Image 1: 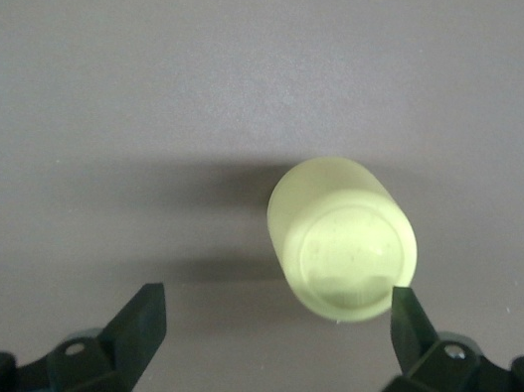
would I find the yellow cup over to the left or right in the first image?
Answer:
right
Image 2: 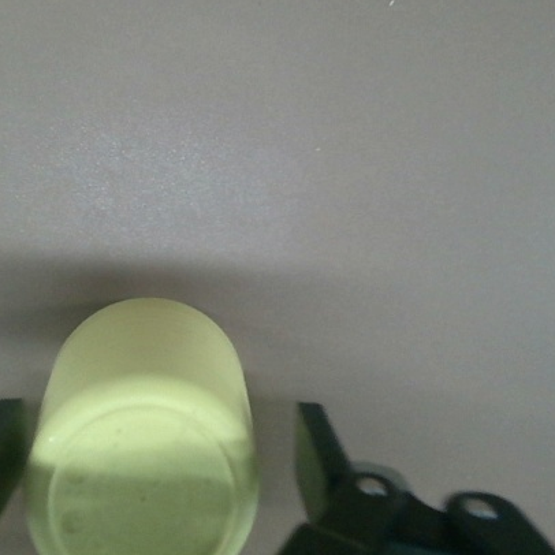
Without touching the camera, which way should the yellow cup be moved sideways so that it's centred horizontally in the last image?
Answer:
right
